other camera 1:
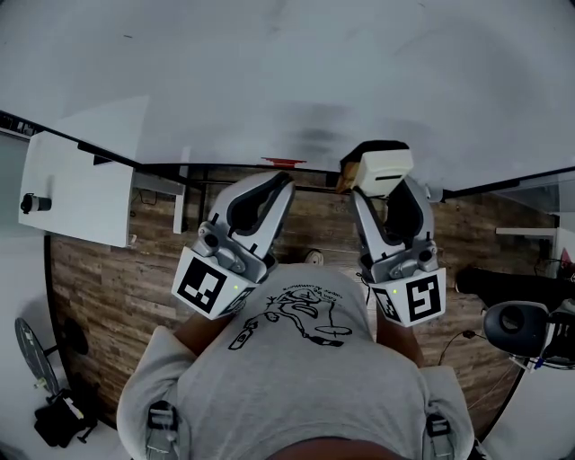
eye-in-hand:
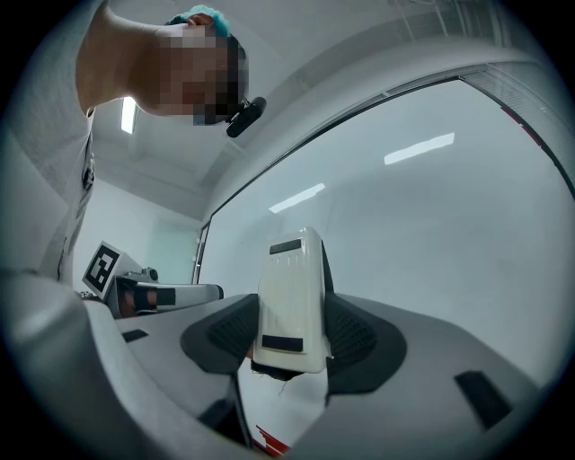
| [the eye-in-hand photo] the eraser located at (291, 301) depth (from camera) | 9.0 cm |
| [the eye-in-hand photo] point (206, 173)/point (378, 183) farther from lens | point (206, 173) |
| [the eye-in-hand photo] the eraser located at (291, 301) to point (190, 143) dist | 272.8 cm |
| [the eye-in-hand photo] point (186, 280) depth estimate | 185.8 cm |
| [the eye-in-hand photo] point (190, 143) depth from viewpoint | 171.7 cm |
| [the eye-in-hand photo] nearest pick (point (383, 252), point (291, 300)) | point (291, 300) |
